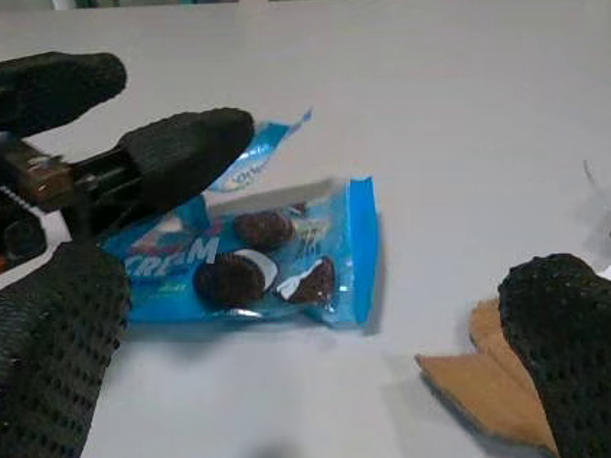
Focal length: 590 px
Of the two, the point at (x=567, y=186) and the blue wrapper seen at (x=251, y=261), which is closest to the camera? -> blue wrapper seen at (x=251, y=261)
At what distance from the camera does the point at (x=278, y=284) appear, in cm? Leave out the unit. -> 22.7
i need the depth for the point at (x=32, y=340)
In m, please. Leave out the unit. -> 0.067
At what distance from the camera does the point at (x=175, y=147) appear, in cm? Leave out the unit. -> 18.1
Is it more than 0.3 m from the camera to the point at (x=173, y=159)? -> no
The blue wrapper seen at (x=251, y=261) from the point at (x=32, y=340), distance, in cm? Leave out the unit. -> 17.0
